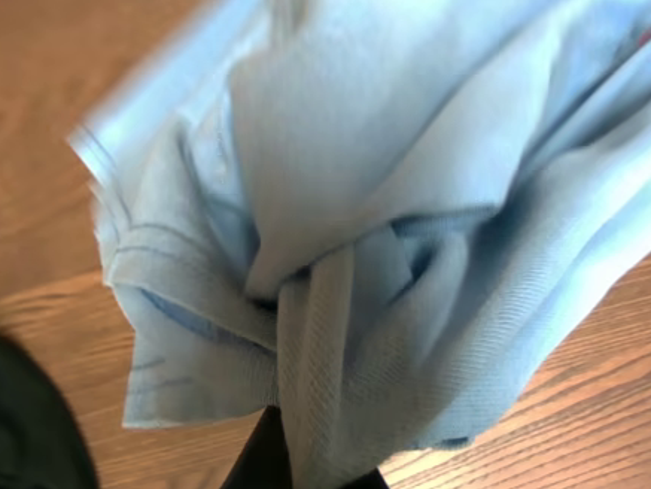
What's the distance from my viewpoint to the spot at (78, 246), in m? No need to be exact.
0.32 m, roughly.
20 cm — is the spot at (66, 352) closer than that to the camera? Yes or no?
No
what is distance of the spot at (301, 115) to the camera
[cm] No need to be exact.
Maybe 26 cm.
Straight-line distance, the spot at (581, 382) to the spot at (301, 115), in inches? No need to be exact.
Approximately 10 in.
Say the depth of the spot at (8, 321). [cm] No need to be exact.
33 cm or so.
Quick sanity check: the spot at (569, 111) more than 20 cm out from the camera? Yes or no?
Yes
